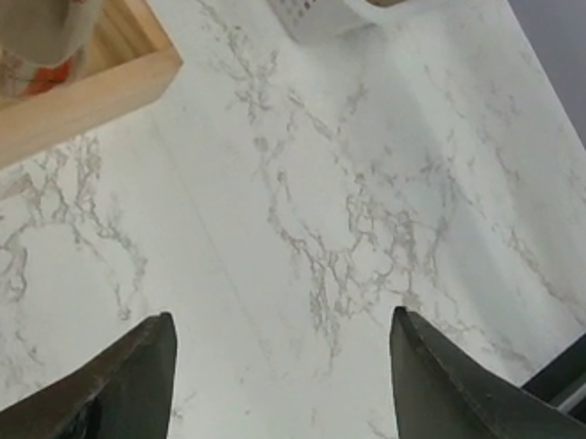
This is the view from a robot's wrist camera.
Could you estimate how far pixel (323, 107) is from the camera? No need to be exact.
approx. 0.60 m
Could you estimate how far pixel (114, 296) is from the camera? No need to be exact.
approx. 0.44 m
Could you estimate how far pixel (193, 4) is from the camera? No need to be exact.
approx. 0.56 m
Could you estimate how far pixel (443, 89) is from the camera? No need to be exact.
approx. 0.70 m
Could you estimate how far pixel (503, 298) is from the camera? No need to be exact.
approx. 0.64 m
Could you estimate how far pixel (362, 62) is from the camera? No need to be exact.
approx. 0.65 m
